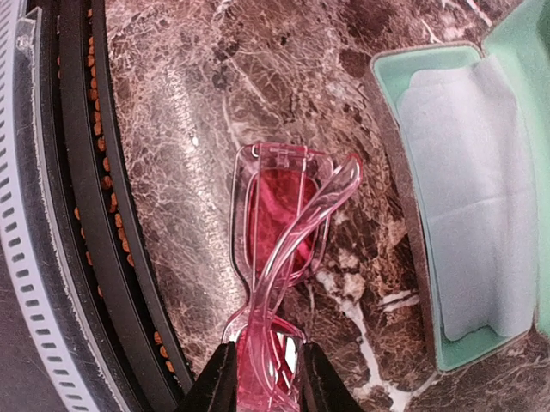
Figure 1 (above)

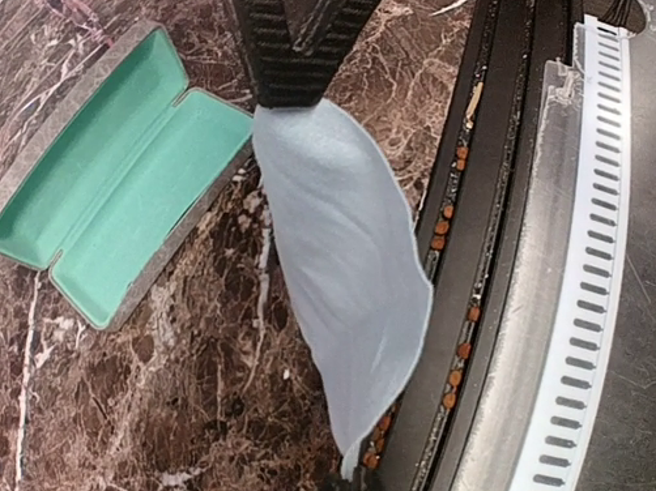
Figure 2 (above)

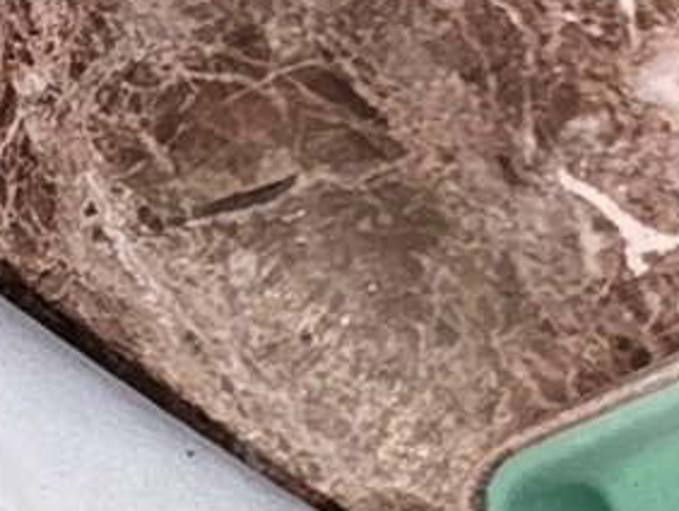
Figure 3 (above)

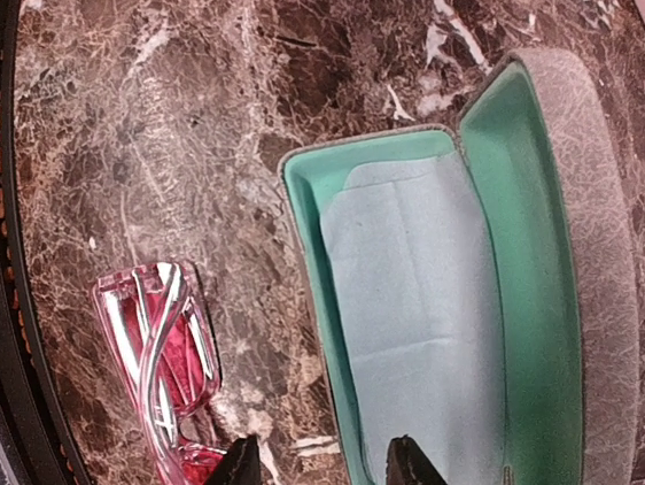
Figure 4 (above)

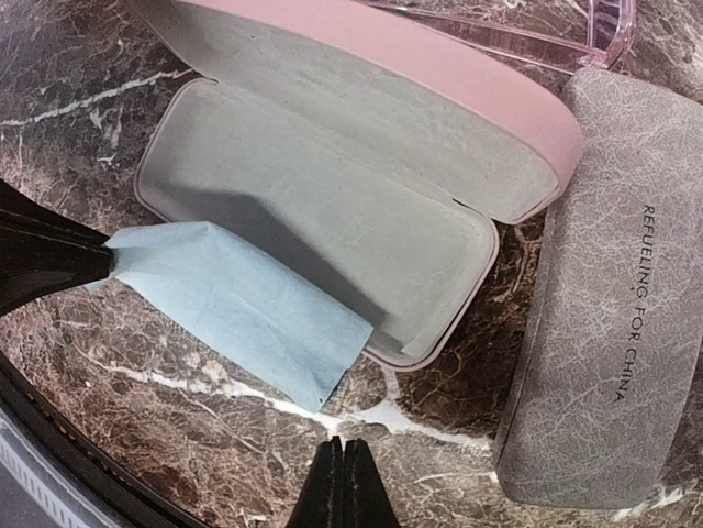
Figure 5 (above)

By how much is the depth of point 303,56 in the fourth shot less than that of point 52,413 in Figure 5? 0.055 m
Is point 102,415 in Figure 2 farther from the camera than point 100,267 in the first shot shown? yes
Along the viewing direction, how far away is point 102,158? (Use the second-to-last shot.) approx. 0.149 m
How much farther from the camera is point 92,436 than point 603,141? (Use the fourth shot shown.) approx. 0.084 m
